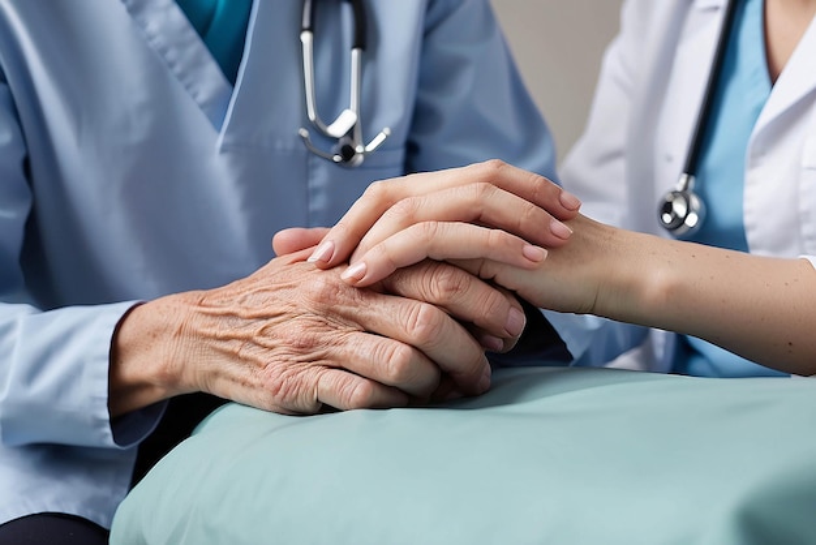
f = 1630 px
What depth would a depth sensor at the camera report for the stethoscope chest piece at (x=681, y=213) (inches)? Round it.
42

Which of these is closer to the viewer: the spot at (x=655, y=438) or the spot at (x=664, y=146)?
spot at (x=655, y=438)

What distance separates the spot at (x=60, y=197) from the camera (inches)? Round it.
39

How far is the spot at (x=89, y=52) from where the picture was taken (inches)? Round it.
39

